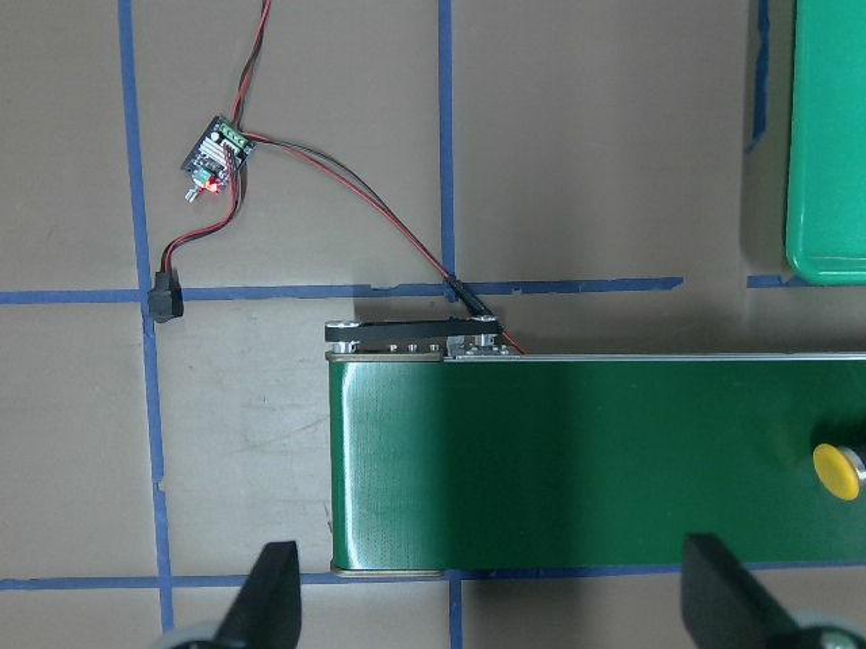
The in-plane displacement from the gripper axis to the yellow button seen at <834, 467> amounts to 25.4cm to the right and 6.7cm down.
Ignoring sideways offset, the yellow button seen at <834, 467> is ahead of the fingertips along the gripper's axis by 25.9cm.
